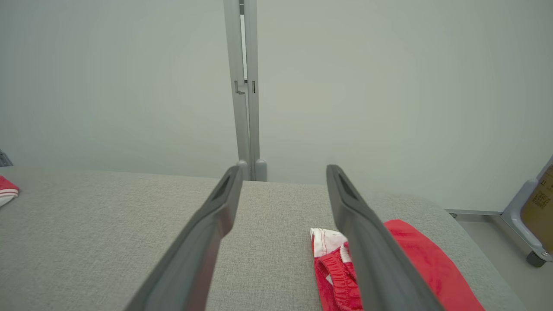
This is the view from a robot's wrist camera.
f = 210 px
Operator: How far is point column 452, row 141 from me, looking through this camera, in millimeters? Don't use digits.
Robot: five hundred eighty-four millimetres
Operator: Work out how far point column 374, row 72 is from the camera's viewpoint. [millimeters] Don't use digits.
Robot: four hundred ninety-three millimetres
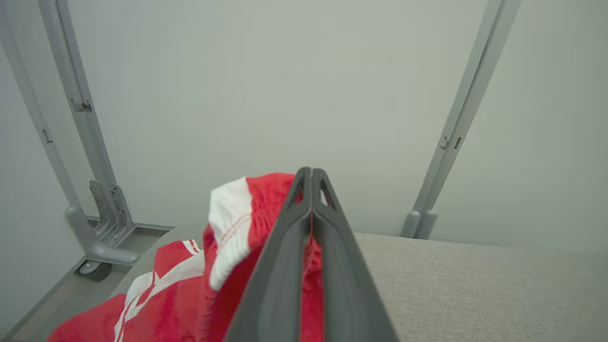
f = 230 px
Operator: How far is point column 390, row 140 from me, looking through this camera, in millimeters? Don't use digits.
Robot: five hundred forty-eight millimetres
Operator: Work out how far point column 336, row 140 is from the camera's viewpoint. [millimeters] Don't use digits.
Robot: five hundred forty-nine millimetres
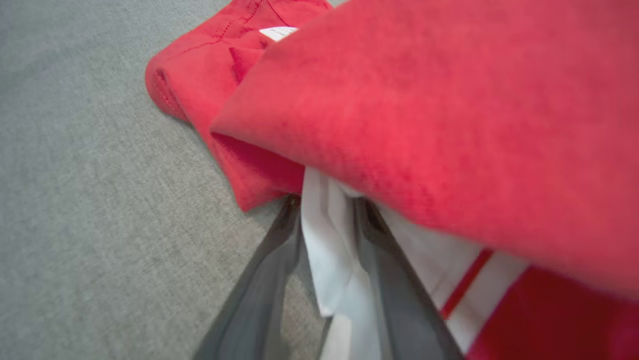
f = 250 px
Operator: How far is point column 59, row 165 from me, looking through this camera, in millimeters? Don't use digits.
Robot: ninety-seven millimetres
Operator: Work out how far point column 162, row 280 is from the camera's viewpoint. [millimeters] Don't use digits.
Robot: eighty-one millimetres
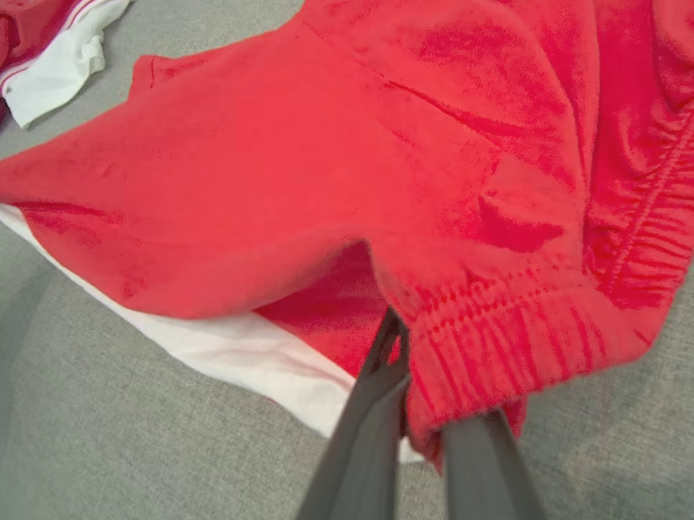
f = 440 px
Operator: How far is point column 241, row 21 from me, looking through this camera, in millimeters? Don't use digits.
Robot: two hundred sixty-nine millimetres
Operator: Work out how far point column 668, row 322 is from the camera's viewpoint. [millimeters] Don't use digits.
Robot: one hundred eight millimetres
